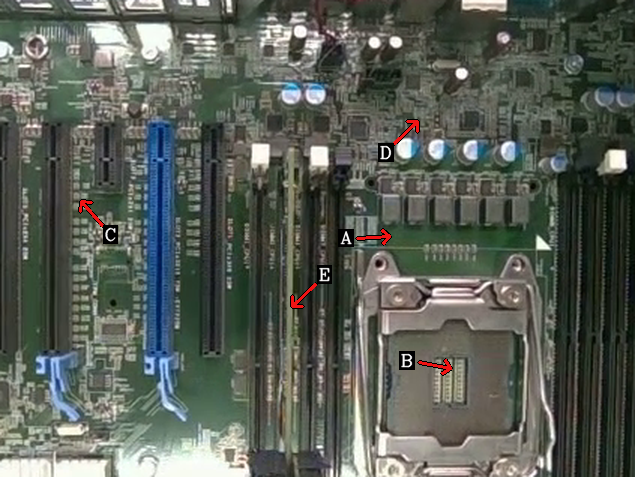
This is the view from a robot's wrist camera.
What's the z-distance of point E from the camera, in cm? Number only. 23.2
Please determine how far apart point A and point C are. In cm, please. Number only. 12.4
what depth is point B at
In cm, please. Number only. 24.2
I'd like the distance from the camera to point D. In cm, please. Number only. 24.9
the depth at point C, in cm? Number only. 23.0
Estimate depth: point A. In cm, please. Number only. 24.4
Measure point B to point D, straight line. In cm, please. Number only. 10.2
